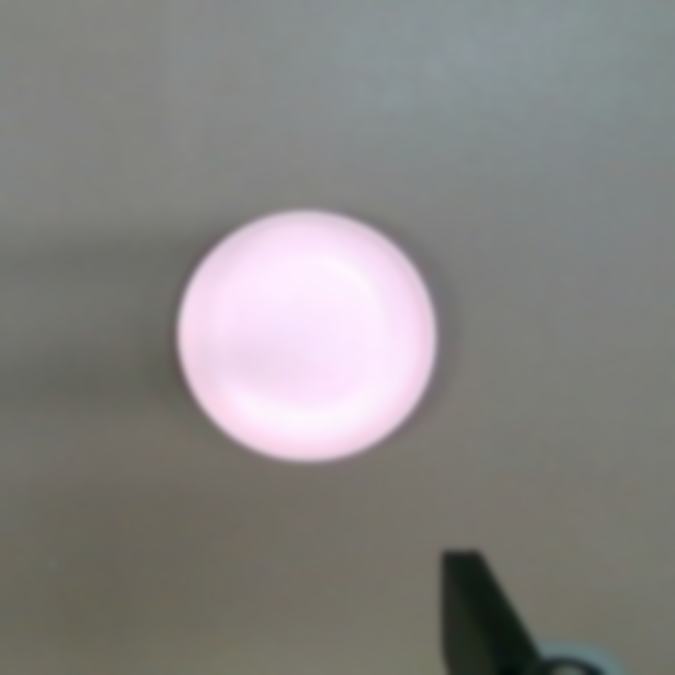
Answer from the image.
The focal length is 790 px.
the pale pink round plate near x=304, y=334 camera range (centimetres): 61.0
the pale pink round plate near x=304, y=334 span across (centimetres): 19.7
